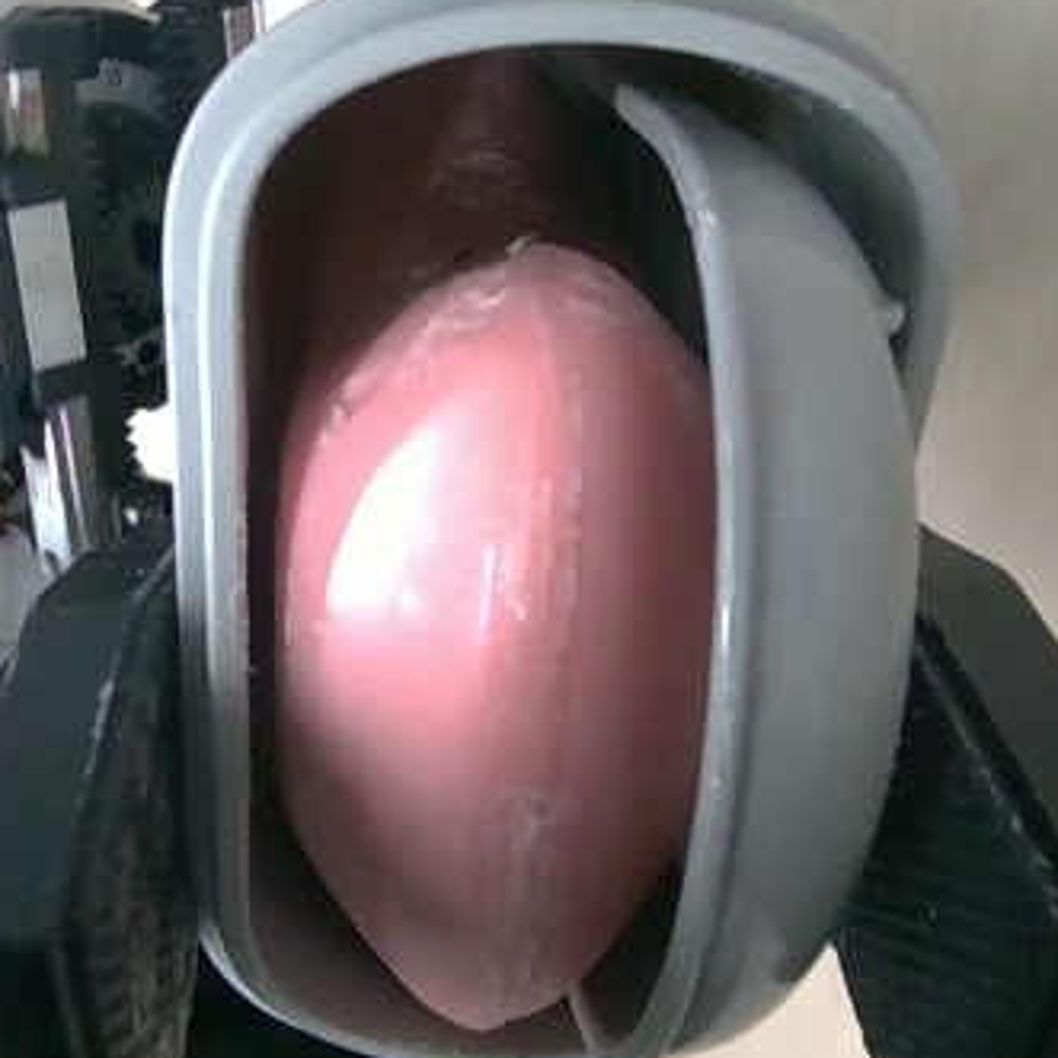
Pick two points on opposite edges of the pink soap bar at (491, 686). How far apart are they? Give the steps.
Real size ≈ 4.2 cm
Edges: (480, 1031), (505, 251)
Size in the image = sqrt((505 - 480)^2 + (1031 - 251)^2) = 780 px
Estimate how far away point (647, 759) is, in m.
0.06
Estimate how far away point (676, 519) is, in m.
0.06
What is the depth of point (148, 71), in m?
0.15
